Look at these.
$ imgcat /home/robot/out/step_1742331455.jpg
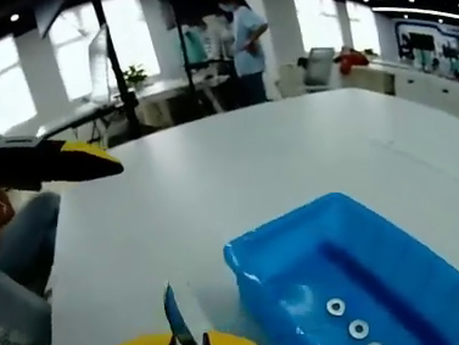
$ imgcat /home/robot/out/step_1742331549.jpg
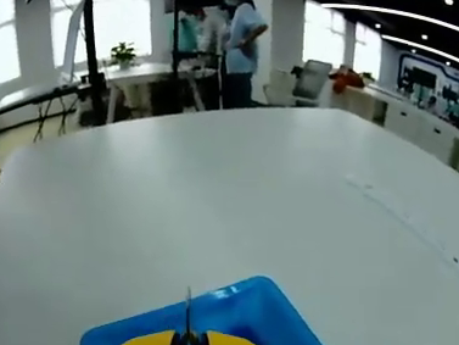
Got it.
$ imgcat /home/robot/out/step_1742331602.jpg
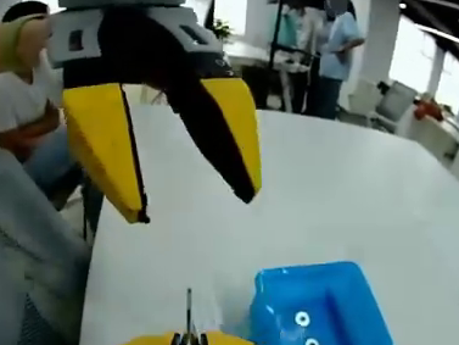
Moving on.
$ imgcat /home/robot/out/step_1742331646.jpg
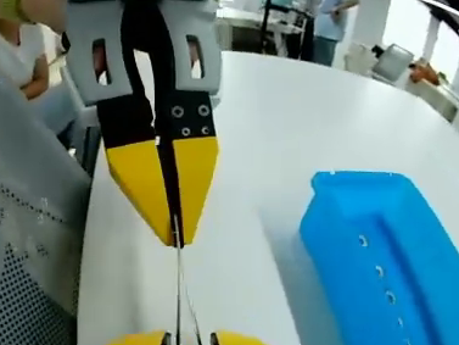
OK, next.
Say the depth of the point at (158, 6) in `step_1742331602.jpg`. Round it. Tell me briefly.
13 centimetres or so.

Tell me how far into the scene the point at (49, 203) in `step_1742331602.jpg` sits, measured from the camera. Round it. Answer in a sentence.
I'd estimate 21 centimetres.

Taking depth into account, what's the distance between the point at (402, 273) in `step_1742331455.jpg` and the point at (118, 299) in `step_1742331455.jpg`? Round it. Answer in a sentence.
The distance is about 24 centimetres.

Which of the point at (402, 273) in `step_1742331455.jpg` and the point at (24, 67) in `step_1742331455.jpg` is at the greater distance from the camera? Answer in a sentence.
The point at (24, 67) in `step_1742331455.jpg` is further away.

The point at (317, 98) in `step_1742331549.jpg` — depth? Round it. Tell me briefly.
Close to 190 centimetres.

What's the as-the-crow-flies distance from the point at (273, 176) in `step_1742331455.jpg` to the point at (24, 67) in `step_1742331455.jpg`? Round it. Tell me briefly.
roughly 449 centimetres

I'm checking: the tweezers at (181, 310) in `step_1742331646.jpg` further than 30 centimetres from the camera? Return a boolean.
False

